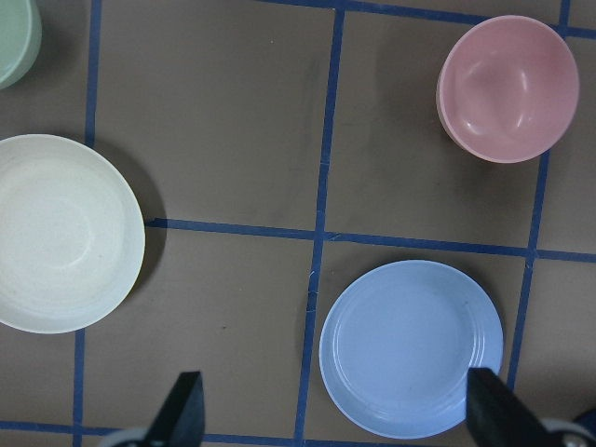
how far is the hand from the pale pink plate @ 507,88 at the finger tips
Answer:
About 40.4 cm straight-line.
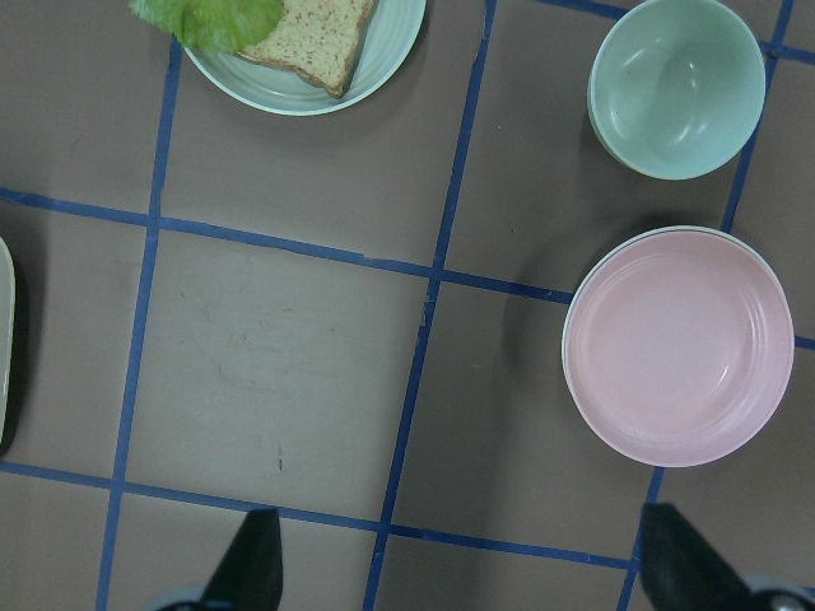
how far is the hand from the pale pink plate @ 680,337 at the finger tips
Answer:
About 43.3 cm straight-line.
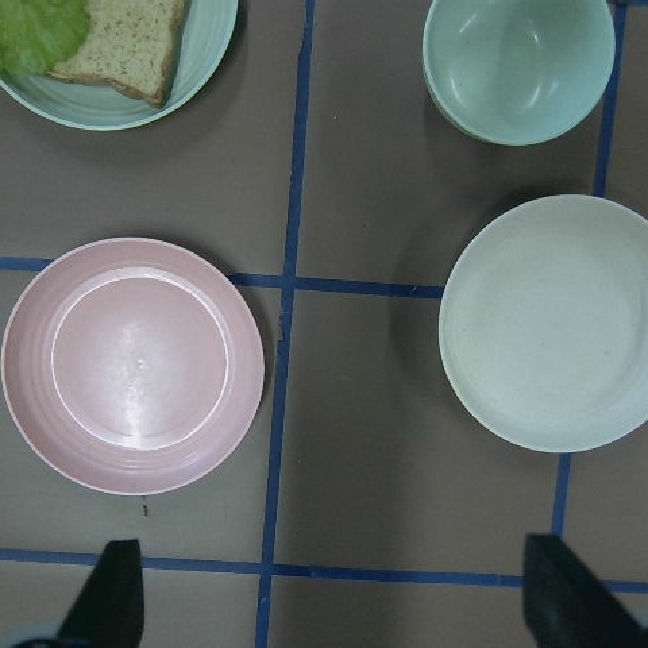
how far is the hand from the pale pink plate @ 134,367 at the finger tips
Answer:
About 37.3 cm straight-line.
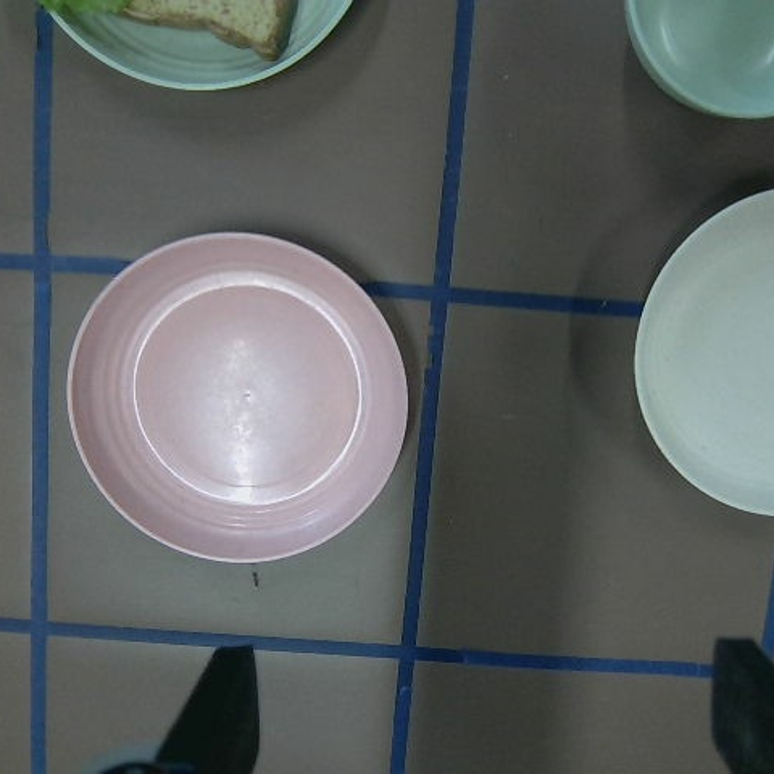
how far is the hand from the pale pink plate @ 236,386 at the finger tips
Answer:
About 34.1 cm straight-line.
